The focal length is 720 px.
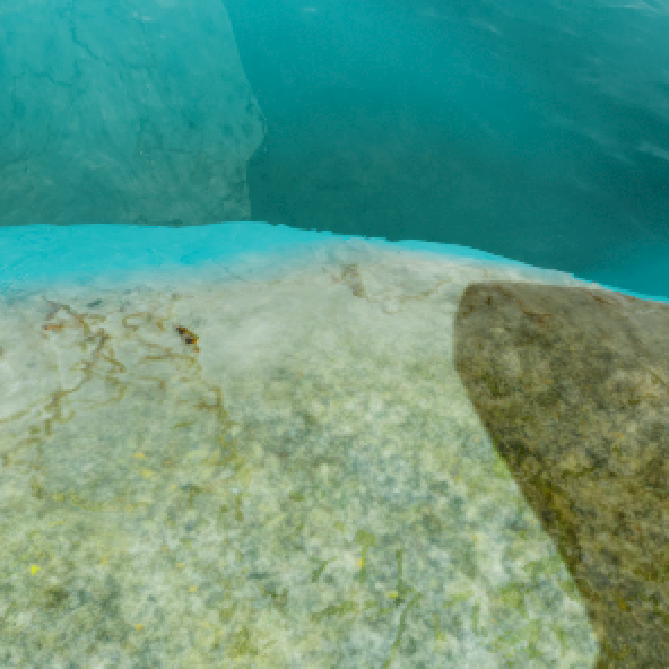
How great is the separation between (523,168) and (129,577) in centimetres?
1397

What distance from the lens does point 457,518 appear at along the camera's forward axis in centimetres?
497

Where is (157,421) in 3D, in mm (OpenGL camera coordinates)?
(-1172, -593, -5311)

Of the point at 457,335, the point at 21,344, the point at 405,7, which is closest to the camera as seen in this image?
the point at 21,344

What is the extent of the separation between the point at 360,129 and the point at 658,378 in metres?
11.2

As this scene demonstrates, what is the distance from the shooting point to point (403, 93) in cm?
1614

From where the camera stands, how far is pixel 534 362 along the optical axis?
6028 millimetres

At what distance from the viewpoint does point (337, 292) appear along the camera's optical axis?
6518 millimetres

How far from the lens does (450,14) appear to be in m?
15.6

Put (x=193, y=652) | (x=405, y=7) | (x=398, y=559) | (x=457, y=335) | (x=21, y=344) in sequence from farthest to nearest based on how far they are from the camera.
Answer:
1. (x=405, y=7)
2. (x=457, y=335)
3. (x=21, y=344)
4. (x=398, y=559)
5. (x=193, y=652)

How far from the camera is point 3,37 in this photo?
534 inches

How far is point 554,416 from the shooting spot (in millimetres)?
5652

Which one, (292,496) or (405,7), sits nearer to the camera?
(292,496)

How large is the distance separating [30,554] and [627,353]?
4.77 metres

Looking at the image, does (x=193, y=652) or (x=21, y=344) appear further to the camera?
(x=21, y=344)

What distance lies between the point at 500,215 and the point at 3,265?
11625 mm

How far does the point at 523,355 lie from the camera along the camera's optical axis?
19.9 feet

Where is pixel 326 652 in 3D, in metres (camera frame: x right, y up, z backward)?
(-0.01, -1.84, -4.35)

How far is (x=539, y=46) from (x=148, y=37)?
8323mm

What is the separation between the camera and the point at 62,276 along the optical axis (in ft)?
21.7

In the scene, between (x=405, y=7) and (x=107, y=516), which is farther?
(x=405, y=7)

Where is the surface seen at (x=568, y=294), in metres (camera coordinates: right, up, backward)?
(2.33, 0.39, -6.84)

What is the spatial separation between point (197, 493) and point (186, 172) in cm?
1072
